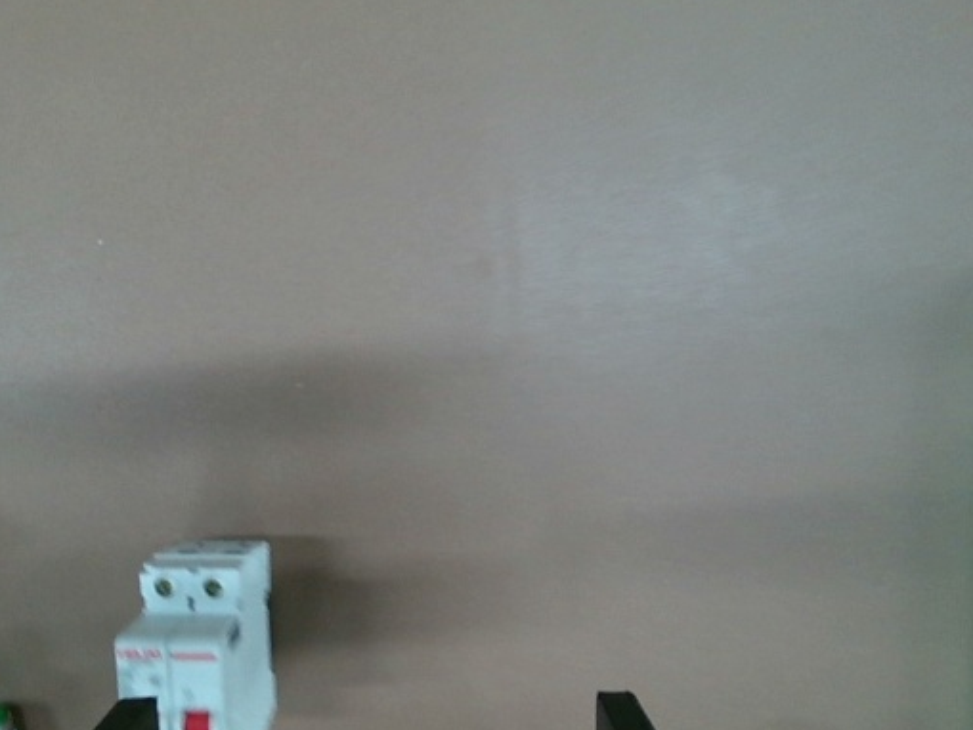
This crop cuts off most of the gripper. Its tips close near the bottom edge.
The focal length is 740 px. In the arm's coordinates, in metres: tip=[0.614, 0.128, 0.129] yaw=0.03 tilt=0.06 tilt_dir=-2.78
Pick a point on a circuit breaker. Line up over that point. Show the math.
Circuit breaker: at (195, 654)
Spot straight below the gripper: (417, 539)
Offset right in the image ≈ -0.069 m
Offset up in the image ≈ -0.022 m
Image right, in the arm's axes = (cos(yaw), sin(yaw)) = (cos(0.03), sin(0.03)) = (1.000, 0.030)
Image up, in the arm's axes = (-sin(yaw), cos(yaw)) = (-0.030, 1.000)
Move = offset right × image right + offset up × image up = -0.069 × (1.000, 0.030) + (-0.022) × (-0.030, 1.000) = (-0.068, -0.024) m
New position = tip + move = (0.614, 0.128) + (-0.068, -0.024) = (0.546, 0.104) m
Distance to move = √((-0.068)² + (-0.024)²) = 0.072 m
Lined up already (within 0.02 m)? 0.072 ≥ 0.02, so no
